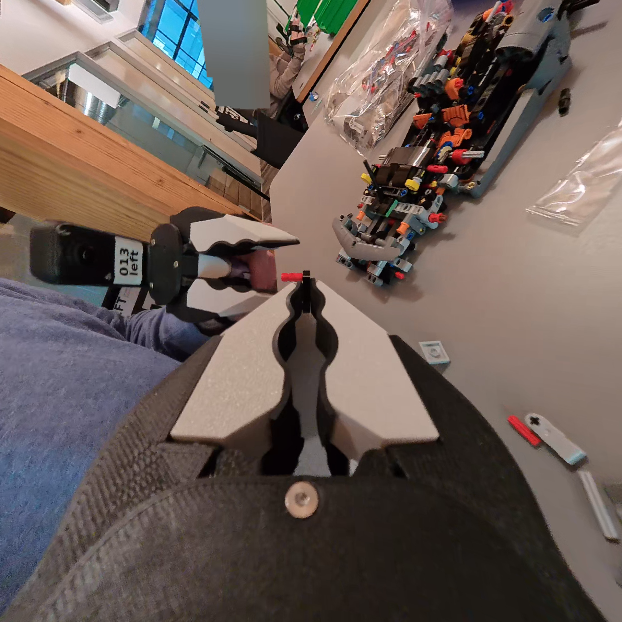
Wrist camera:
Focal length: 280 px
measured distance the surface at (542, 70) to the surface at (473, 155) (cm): 6.4
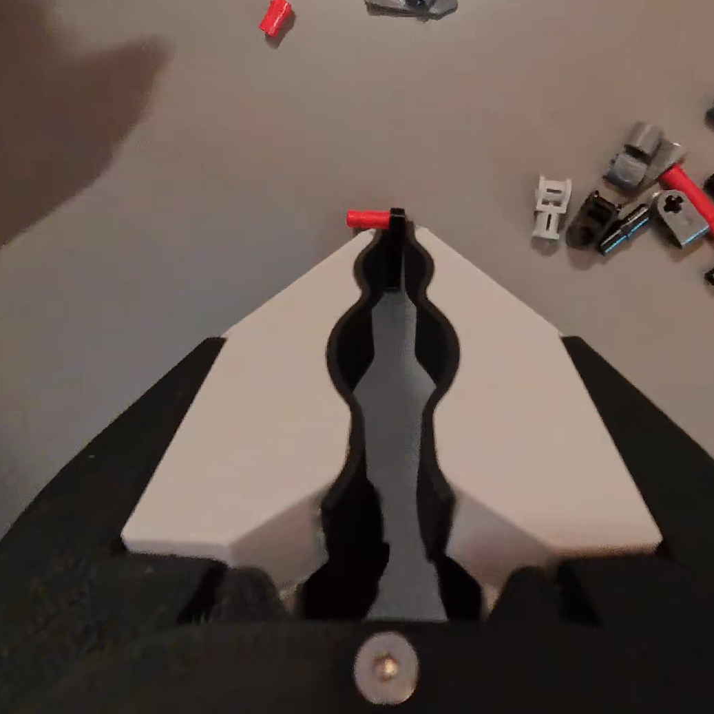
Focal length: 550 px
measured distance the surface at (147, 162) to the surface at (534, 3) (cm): 11.7
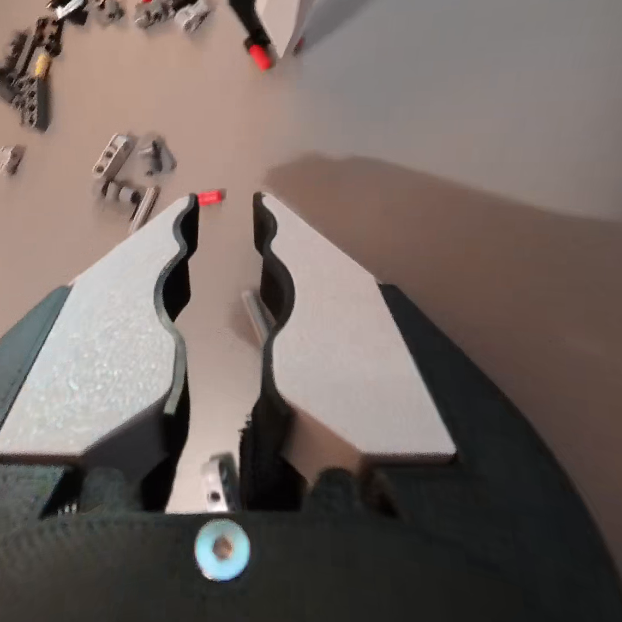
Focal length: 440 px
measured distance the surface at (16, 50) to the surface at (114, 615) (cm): 27.4
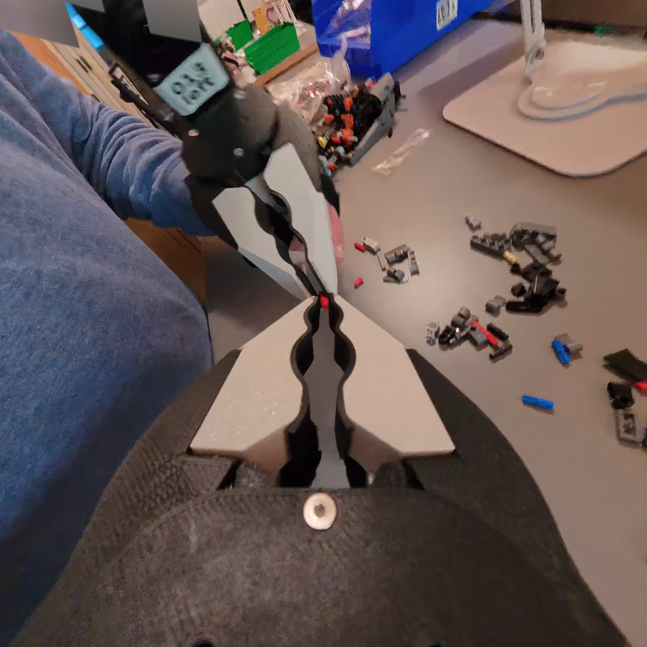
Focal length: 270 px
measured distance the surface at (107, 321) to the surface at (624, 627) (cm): 33.1
